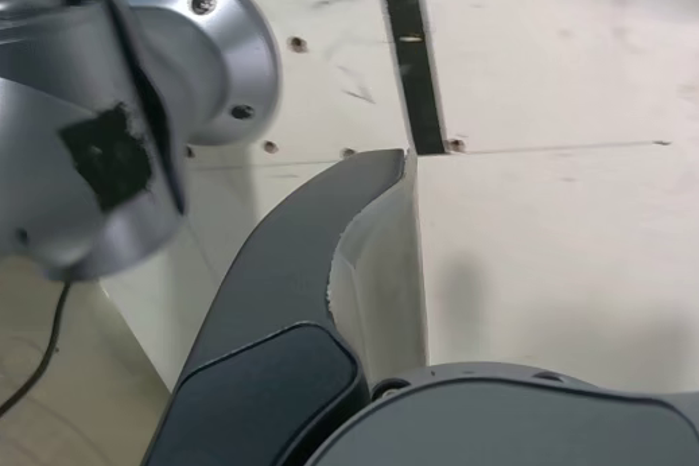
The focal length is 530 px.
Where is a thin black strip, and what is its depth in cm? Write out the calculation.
Pixel: (402, 8)
Edges: (389, 20), (422, 14)
Size in the image = √((422 − 389)² + (20 − 14)²) = 34 px
True size ≈ 1.7 cm
Distance = focal length × true size / size in the image = 530 × 1.7 / 34 = 26.5 cm
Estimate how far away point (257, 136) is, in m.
0.324
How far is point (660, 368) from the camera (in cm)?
37.7
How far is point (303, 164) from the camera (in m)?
0.331
